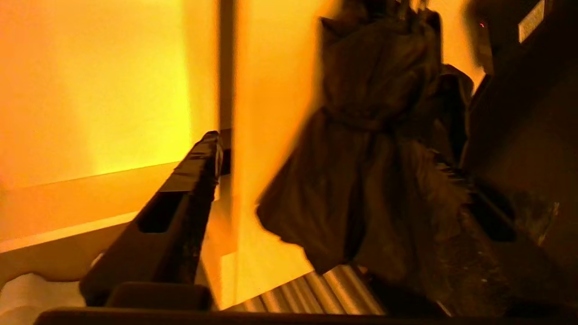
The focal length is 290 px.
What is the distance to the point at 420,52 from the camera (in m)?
0.159

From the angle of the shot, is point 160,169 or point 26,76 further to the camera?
point 160,169

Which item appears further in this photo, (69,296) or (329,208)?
(69,296)

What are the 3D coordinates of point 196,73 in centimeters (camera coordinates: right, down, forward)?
(-9.0, -8.7, 27.6)

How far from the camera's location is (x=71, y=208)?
0.946ft

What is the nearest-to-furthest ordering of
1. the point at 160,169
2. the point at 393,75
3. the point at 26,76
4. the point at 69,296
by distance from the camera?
the point at 393,75, the point at 26,76, the point at 160,169, the point at 69,296

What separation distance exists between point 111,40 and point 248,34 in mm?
151

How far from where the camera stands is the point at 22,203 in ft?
0.905

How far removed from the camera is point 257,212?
10.18 inches

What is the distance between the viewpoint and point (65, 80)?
247 millimetres

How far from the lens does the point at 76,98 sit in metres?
0.259

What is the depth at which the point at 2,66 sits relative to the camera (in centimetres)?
22.4

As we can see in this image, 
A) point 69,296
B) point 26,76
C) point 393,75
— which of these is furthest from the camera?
point 69,296

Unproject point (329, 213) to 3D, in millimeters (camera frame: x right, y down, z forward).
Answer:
(30, 38, 222)

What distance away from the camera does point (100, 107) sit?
0.892 ft

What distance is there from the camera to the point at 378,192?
0.637 ft

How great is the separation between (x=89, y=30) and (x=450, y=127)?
0.974 feet

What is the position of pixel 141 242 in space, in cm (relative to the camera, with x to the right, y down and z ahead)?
(-3.8, 2.0, 7.4)

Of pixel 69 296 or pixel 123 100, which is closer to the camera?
pixel 123 100

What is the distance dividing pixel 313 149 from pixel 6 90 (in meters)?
0.253

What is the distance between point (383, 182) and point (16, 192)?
33.8cm

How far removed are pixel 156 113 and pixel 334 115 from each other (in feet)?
0.636

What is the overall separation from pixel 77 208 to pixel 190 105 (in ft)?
0.505
